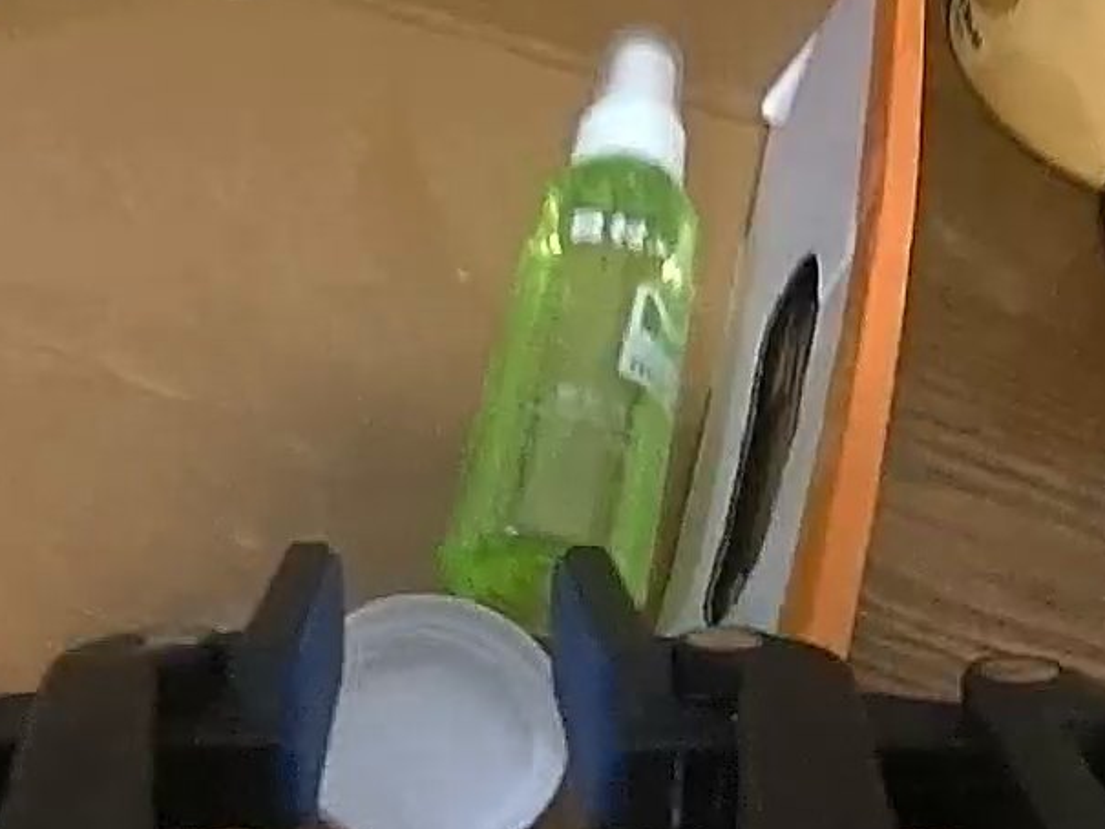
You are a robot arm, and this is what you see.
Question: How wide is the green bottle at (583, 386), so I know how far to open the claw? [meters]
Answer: 0.032 meters

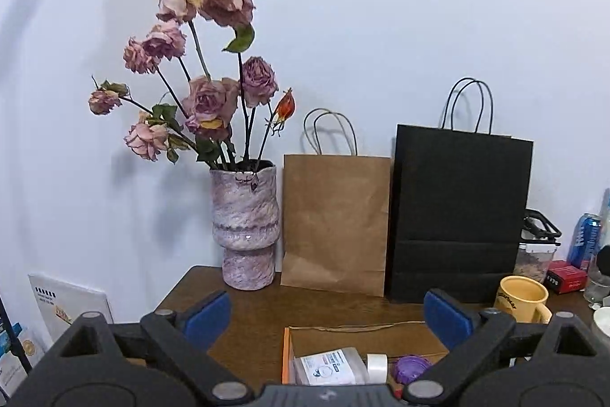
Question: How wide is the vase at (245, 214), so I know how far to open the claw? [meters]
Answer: 0.126 meters

